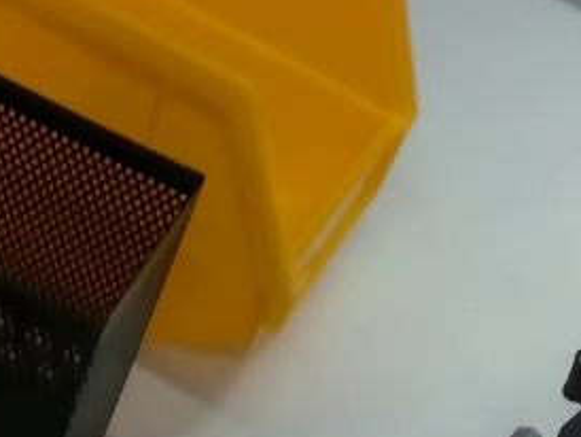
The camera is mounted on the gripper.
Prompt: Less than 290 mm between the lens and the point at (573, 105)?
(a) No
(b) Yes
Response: (a) No

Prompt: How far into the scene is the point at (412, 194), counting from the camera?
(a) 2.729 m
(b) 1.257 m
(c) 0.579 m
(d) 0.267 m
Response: (c) 0.579 m

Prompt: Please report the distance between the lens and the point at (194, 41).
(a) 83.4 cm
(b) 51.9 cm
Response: (b) 51.9 cm

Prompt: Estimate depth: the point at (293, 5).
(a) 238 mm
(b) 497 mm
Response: (b) 497 mm

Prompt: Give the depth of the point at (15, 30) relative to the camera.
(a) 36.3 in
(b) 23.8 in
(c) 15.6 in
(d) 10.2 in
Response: (c) 15.6 in

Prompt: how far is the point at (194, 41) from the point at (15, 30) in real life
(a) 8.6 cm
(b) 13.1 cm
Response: (b) 13.1 cm

